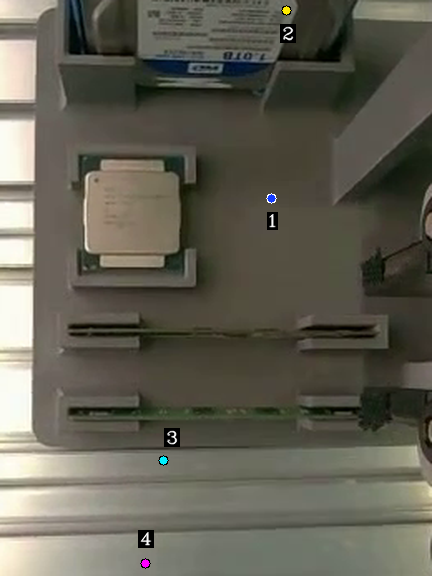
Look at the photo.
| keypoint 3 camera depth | 30.2 centimeters. |
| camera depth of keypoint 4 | 29.4 centimeters. |
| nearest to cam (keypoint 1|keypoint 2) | Keypoint 2. |
